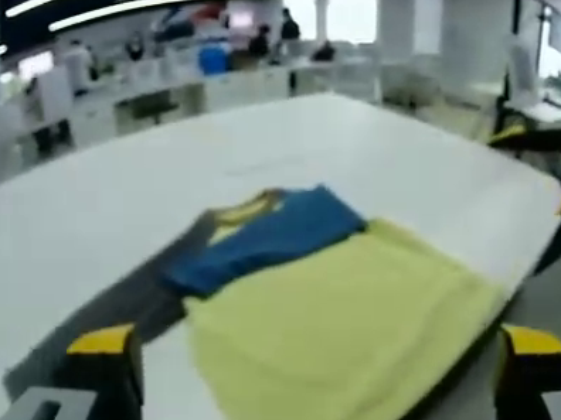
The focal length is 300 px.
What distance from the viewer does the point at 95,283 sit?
1.315ft

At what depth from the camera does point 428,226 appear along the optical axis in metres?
0.47

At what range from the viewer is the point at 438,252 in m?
0.41

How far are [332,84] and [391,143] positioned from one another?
1.83 meters

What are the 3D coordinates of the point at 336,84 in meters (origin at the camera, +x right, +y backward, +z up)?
(0.463, -2.405, 1.088)

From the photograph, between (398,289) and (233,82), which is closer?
(398,289)

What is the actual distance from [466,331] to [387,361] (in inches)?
4.31

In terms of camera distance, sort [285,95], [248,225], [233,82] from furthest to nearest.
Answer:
1. [285,95]
2. [233,82]
3. [248,225]

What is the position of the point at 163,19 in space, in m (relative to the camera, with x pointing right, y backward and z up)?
(-2.639, -5.162, 4.026)

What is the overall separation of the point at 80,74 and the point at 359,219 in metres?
4.76

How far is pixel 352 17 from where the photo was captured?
482.0cm

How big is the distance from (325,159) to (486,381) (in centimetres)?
59.9

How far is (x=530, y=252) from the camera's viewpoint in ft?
1.25

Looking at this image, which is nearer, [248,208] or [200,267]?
[200,267]

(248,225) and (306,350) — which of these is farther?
(248,225)

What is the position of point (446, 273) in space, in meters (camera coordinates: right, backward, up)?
(0.233, -0.373, -0.092)

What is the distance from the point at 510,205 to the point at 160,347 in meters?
0.68

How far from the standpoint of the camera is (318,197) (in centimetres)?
55.9

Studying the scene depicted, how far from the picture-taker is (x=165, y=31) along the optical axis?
5.05 m

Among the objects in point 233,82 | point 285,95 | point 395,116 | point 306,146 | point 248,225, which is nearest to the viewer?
point 248,225

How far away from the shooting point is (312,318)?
0.34 meters

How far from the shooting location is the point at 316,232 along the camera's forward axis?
472 mm

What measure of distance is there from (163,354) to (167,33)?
6484 millimetres
